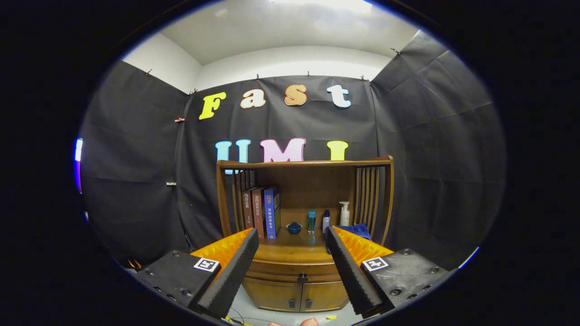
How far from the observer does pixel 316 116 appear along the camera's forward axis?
1100 mm

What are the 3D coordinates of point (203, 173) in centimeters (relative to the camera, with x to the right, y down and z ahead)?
(-79.1, 4.7, 113.9)

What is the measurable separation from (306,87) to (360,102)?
493 millimetres

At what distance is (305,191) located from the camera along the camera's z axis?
2.693 feet

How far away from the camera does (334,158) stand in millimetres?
1054

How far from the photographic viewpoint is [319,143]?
1077 millimetres

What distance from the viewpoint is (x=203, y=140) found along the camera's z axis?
1.16 meters

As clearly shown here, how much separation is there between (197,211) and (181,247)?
1.903 feet

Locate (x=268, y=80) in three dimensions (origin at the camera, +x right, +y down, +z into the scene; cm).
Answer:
(-22.2, -93.4, 112.2)

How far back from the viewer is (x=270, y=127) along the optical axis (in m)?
1.11

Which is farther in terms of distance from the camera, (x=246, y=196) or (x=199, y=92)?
(x=199, y=92)

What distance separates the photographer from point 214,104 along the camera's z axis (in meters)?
1.16

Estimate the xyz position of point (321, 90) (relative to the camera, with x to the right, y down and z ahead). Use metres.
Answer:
(0.243, -0.771, 1.096)

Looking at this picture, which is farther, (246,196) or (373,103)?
(373,103)

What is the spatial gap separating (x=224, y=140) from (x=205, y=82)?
0.96m

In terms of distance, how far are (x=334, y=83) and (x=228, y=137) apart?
1082 mm

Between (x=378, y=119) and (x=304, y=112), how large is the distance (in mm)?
635

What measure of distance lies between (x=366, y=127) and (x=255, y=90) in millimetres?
1028

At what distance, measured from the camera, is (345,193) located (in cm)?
79.6

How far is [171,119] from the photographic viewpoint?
102.7 cm

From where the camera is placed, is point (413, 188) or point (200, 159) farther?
point (200, 159)
